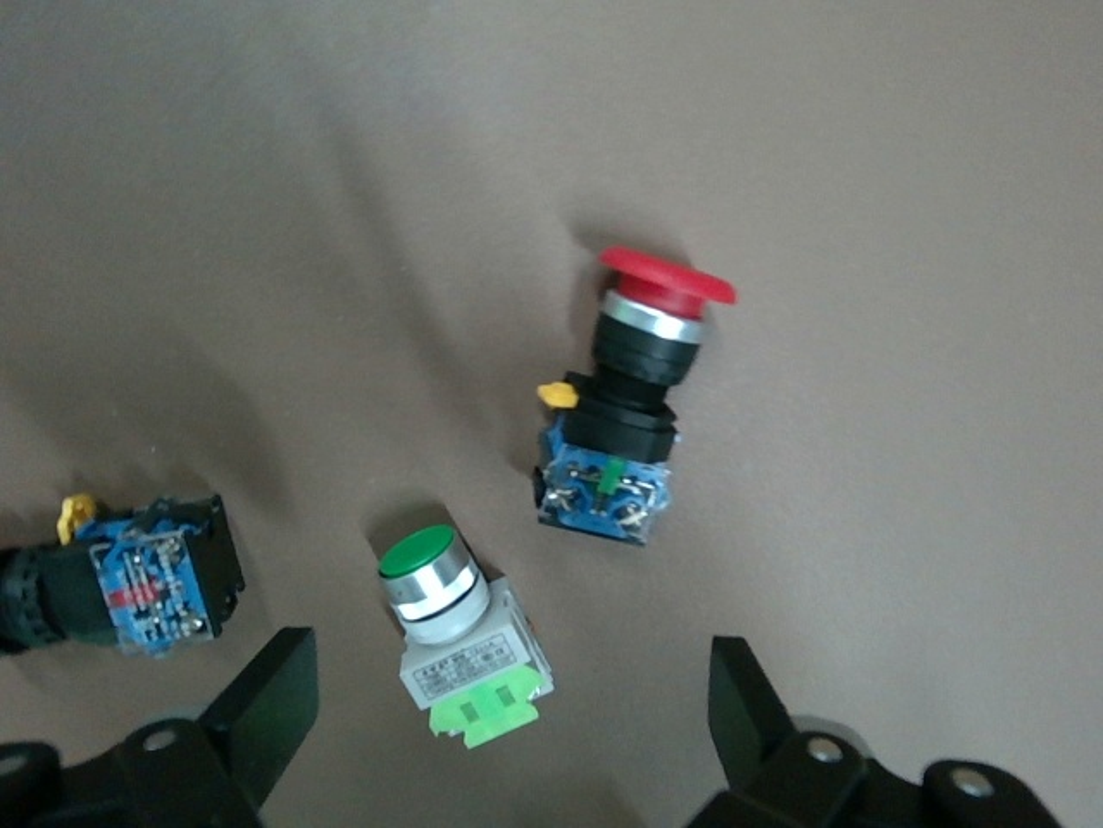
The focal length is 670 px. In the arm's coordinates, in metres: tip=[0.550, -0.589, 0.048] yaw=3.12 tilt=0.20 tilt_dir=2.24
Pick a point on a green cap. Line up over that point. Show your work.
Green cap: at (431, 542)
Going straight down, the gripper lands at: (507, 608)
Gap right in the picture ≈ -0.021 m
Gap up in the picture ≈ 0.020 m
Picture right, in the arm's axes = (cos(yaw), sin(yaw)) = (cos(3.12), sin(3.12)) = (-1.000, 0.022)
Picture up, in the arm's axes = (-sin(yaw), cos(yaw)) = (-0.022, -1.000)
Move = gap right · picture right + gap up · picture up = -0.021 · (-1.000, 0.022) + 0.020 · (-0.022, -1.000) = (0.021, -0.020) m
New position = tip + move = (0.550, -0.589) + (0.021, -0.020) = (0.571, -0.609) m
Distance to move = √(0.021² + (-0.020)²) = 0.029 m
Lined up already (within 0.02 m)? 0.029 ≥ 0.02, so no
